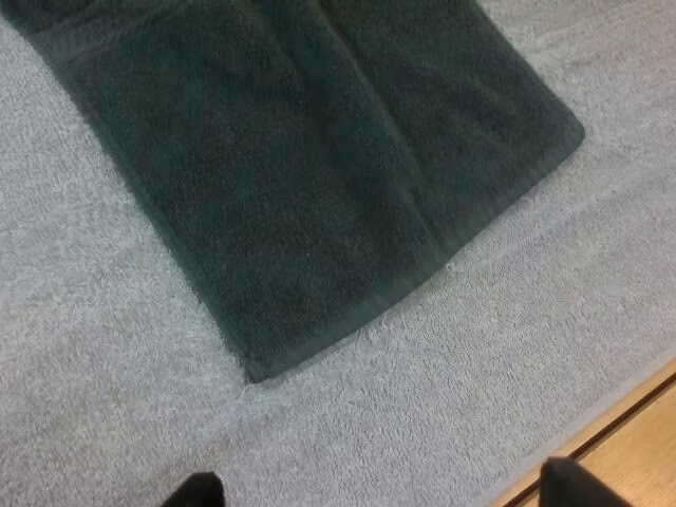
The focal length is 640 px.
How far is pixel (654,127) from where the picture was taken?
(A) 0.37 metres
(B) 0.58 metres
(A)

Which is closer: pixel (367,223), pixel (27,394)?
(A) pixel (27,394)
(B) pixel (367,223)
(A)

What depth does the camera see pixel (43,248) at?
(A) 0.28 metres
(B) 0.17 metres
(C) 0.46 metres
(A)

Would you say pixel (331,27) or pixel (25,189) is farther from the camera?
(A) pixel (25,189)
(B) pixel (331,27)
(B)

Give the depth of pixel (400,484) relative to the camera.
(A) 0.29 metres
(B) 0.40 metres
(A)

